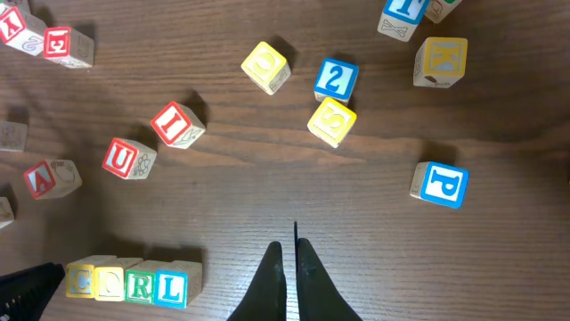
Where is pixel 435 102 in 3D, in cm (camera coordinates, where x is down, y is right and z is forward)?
(-4.8, 13.3, 24.8)

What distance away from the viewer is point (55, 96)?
313 millimetres

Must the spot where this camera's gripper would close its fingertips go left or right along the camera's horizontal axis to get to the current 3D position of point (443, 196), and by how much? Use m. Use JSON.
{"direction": "right", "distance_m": 0.121}

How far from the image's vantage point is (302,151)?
265 mm

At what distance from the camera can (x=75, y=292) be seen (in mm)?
263

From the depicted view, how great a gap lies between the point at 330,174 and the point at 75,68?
0.29m

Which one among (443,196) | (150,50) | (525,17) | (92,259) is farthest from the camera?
(150,50)

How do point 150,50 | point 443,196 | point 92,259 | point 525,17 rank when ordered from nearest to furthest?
point 443,196 < point 525,17 < point 92,259 < point 150,50

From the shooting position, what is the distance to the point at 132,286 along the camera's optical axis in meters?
0.25

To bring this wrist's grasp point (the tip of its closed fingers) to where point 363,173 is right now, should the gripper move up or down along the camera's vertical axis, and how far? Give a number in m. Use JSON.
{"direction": "up", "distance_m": 0.022}

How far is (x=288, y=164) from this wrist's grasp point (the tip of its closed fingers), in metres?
0.17

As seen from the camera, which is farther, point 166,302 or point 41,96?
point 41,96

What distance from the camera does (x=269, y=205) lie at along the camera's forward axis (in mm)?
268

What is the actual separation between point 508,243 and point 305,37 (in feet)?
0.81

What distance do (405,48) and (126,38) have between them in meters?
0.28

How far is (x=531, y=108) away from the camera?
0.24 metres

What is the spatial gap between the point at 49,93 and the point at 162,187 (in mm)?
173

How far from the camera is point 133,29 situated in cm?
30.2

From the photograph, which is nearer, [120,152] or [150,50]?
[120,152]

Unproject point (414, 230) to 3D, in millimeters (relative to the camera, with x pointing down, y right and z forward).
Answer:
(61, 113, 246)

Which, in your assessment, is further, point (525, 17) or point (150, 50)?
point (150, 50)

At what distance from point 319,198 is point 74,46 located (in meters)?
0.28

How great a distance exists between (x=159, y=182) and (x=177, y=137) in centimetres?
6.1

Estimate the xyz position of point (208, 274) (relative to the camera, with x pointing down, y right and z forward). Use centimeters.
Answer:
(10.9, -6.9, 27.3)

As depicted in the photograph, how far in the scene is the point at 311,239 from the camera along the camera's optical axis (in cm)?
25.9

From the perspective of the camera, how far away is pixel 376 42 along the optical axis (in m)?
0.26

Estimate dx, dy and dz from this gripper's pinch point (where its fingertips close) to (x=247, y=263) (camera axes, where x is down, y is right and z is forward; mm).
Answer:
(62, -32, 173)
